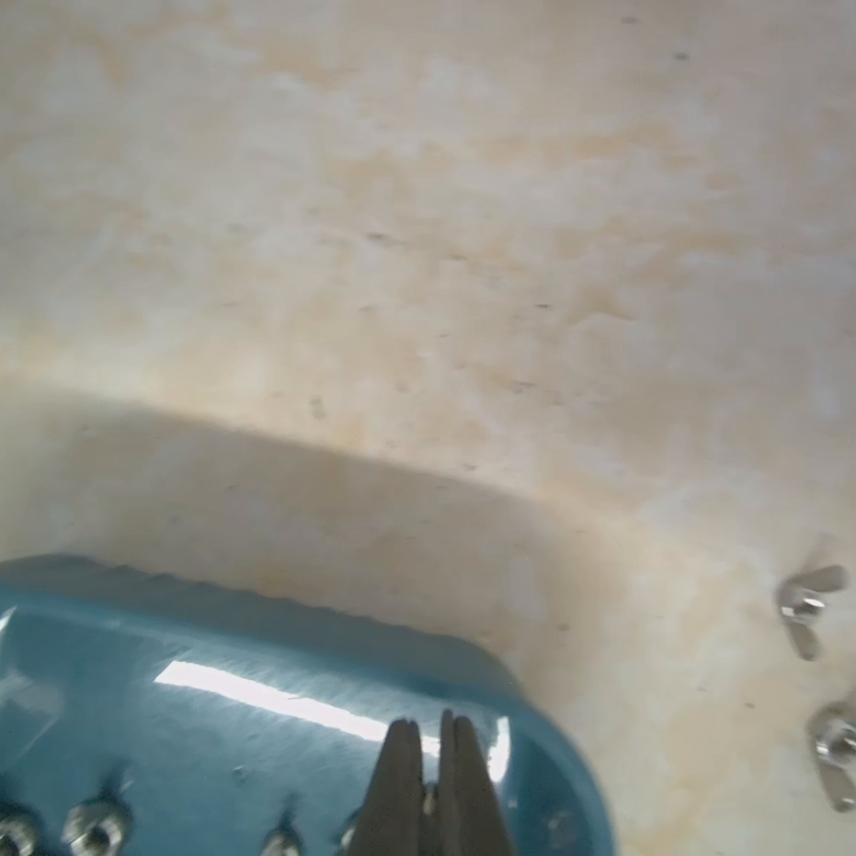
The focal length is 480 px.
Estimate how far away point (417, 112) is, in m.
0.181
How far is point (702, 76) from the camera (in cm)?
17.9
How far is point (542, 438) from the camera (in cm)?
18.5
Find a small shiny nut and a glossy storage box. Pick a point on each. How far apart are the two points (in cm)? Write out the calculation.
Small shiny nut: pixel (99, 822), depth: about 18.4 cm
Glossy storage box: pixel (37, 682), depth: about 18.9 cm
Difference across the image: about 5.6 cm
Depth difference = 18.9 - 18.4 = 0.5 cm
Distance = sqrt(difference across the image^2 + depth difference^2) = sqrt(5.6^2 + 0.5^2) = 5.6 cm
